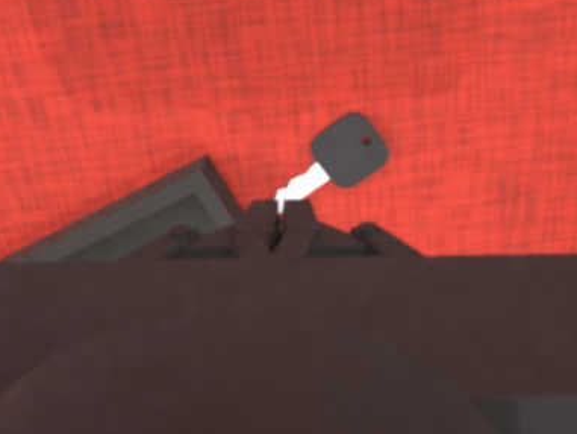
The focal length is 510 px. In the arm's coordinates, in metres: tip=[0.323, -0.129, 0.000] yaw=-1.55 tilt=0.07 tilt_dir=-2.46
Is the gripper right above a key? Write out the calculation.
Key: pixel (339, 157)
Spot straight below the gripper: (285, 154)
Error right in the image: about 0.022 m
Error up in the image: about 0.000 m
Image right, in the arm's axes = (cos(yaw), sin(yaw)) = (cos(-1.55), sin(-1.55)) = (0.021, -1.000)
Image up, in the arm's axes = (-sin(yaw), cos(yaw)) = (1.000, 0.021)
Move = error right * image right + error up * image up = 0.022 * (0.021, -1.000) + 0.000 * (1.000, 0.021) = (0.000, -0.022) m
Goal = tip + move = (0.323, -0.129) + (0.000, -0.022) = (0.323, -0.151) m
Distance to move = sqrt(0.000^2 + (-0.022)^2) = 0.022 m
Lined up (within 0.02 m)? 0.022 >= 0.02, so no
